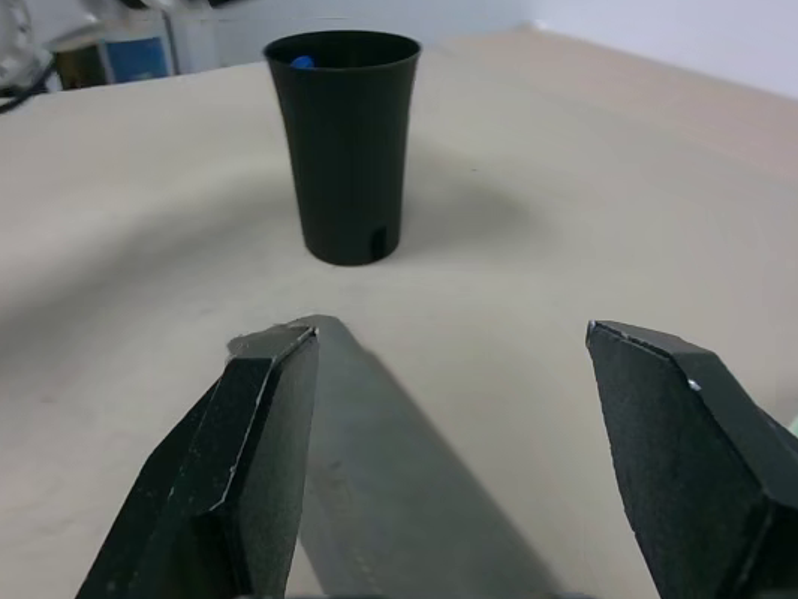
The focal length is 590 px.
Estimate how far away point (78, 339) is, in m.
0.287
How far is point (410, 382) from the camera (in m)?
0.256
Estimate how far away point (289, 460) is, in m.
0.080
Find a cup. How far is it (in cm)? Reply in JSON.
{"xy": [345, 147], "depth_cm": 29.2}
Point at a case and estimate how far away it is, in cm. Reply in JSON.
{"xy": [407, 508], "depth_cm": 20.3}
